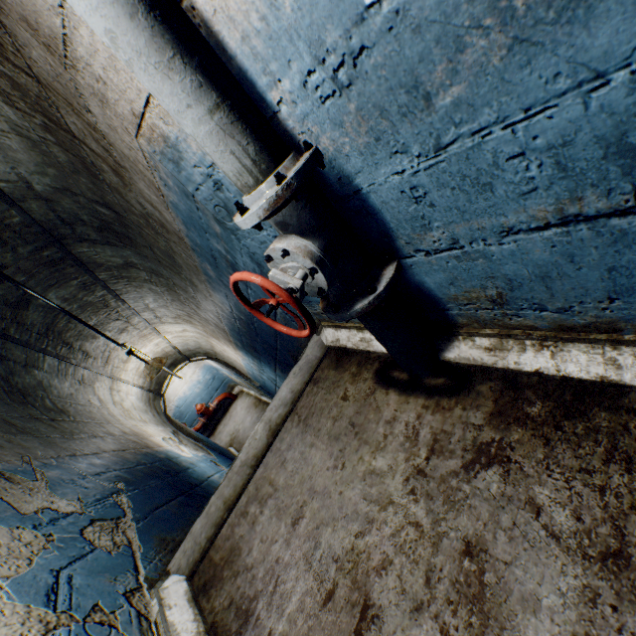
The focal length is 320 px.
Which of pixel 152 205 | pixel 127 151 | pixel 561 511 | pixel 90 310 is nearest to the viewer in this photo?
pixel 561 511

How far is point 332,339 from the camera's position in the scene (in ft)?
7.07

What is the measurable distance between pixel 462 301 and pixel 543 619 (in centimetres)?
94

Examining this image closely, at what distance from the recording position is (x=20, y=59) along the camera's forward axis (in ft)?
4.72

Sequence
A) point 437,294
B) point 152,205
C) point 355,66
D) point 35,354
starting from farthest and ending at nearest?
point 35,354, point 152,205, point 437,294, point 355,66

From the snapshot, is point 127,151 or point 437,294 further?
point 127,151

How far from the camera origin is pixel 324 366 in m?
2.14

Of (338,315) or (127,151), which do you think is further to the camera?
(127,151)

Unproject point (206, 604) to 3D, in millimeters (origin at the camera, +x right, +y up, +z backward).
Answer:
(-539, -1381, -1532)

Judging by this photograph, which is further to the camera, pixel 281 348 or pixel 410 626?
pixel 281 348

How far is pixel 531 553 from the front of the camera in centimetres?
92

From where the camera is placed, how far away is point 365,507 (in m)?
1.33

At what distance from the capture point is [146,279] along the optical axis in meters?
3.57

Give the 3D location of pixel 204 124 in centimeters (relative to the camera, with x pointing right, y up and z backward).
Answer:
(-33, 55, -91)

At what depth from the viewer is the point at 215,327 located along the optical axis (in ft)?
14.7

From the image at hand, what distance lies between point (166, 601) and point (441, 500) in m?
1.43

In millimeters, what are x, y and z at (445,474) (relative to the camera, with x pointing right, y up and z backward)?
(486, -596, -1210)

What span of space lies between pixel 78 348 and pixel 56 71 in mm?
3104

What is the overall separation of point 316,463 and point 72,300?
10.2 ft

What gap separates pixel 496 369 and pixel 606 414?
37 centimetres

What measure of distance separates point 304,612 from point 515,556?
0.81 metres

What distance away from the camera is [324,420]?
1.81 meters

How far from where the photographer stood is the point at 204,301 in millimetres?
3539
